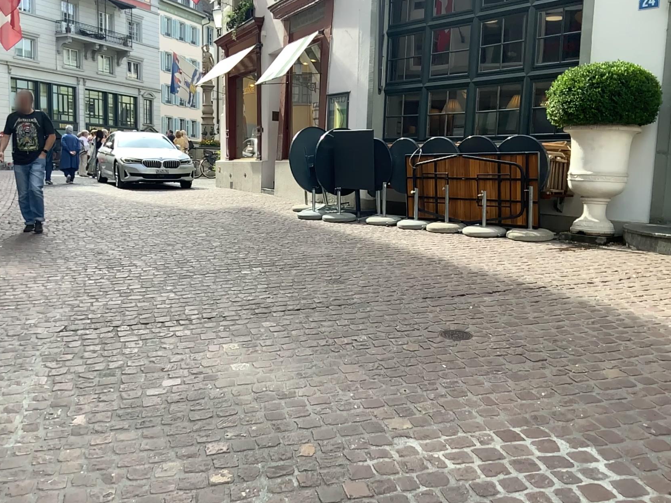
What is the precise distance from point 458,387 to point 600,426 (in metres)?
0.63

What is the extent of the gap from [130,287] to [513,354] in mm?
2908

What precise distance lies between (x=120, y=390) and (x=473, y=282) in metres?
2.85

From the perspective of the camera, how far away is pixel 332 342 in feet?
11.9

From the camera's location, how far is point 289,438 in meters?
2.56

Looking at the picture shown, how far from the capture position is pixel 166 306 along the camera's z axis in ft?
14.4

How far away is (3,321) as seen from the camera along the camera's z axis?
4.05 meters

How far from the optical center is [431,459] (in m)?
2.39

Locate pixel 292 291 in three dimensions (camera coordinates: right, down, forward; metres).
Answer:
(-0.31, 0.29, 4.72)

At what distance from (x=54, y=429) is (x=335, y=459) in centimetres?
119

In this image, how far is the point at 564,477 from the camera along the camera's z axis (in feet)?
7.48

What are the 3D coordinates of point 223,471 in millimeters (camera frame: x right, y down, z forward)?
(-407, 802, 2330)

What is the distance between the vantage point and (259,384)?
3077 mm

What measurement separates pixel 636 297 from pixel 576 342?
3.88 ft

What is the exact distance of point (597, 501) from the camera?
84.8 inches

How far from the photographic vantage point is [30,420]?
2711 mm

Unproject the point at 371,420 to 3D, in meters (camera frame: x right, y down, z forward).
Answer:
(0.15, 0.71, 2.71)
